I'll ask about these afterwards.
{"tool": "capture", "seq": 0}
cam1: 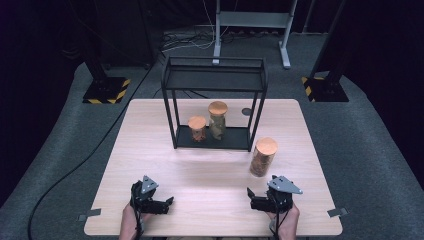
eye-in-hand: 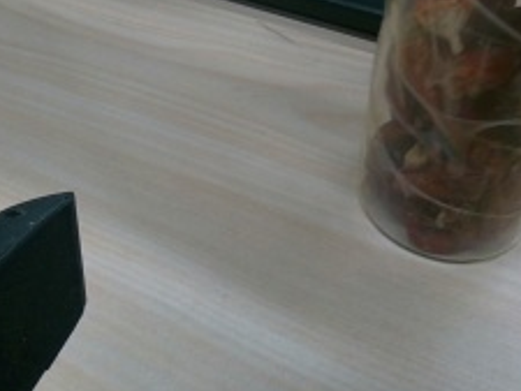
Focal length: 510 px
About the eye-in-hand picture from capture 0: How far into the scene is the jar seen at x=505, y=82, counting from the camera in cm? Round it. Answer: 12
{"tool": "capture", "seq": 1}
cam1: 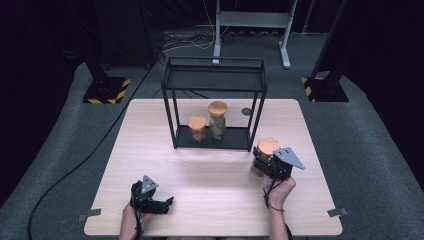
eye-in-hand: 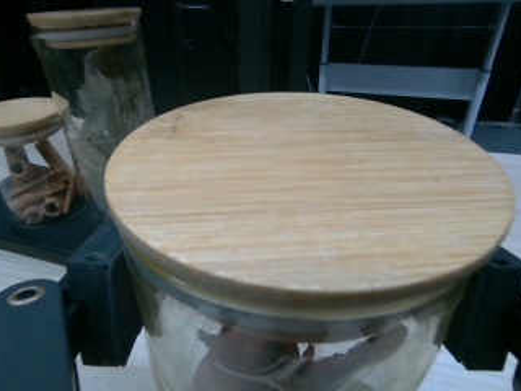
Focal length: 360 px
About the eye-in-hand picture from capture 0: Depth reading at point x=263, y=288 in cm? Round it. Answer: 17
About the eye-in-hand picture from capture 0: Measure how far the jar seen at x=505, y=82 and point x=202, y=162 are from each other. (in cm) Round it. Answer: 12
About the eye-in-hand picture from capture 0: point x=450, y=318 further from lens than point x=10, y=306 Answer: yes
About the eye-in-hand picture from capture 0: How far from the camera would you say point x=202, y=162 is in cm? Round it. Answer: 21
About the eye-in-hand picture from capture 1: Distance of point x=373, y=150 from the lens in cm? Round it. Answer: 8
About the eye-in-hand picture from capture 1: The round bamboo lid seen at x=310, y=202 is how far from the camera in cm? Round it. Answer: 6
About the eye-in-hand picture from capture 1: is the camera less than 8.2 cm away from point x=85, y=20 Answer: no
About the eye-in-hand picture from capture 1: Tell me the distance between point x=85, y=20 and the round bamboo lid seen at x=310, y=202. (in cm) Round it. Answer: 20
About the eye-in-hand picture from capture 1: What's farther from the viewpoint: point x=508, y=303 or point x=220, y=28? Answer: point x=220, y=28
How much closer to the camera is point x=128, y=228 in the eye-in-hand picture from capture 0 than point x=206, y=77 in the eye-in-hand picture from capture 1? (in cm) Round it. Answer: 167
